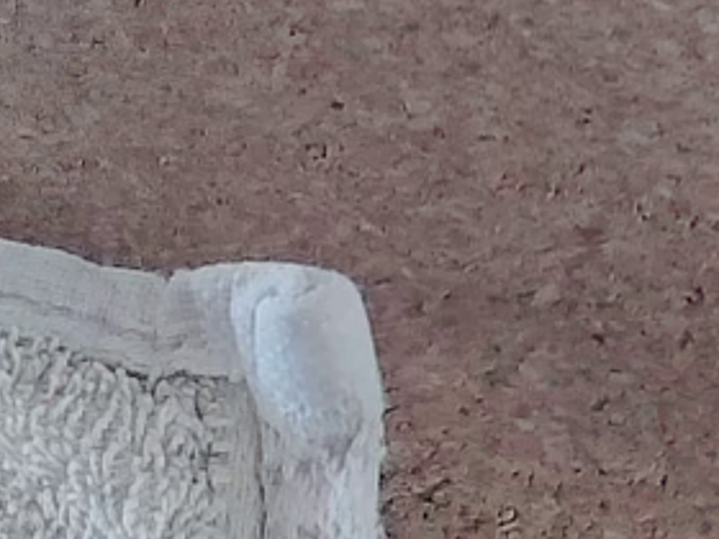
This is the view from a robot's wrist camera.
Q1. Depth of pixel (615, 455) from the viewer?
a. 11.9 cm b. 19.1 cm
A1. a. 11.9 cm

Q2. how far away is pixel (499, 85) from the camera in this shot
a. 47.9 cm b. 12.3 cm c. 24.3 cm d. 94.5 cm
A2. b. 12.3 cm

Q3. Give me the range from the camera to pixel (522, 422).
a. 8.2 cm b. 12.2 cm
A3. b. 12.2 cm

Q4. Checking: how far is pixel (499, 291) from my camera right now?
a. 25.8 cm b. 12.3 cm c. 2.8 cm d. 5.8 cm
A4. b. 12.3 cm

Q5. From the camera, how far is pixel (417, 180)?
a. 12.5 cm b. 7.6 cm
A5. a. 12.5 cm

